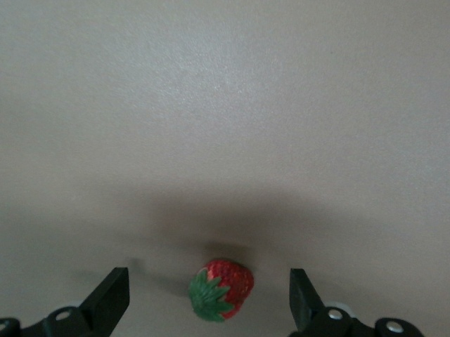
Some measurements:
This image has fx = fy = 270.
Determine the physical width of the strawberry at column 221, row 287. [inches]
1.2 inches
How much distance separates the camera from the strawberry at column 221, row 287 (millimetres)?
149 millimetres
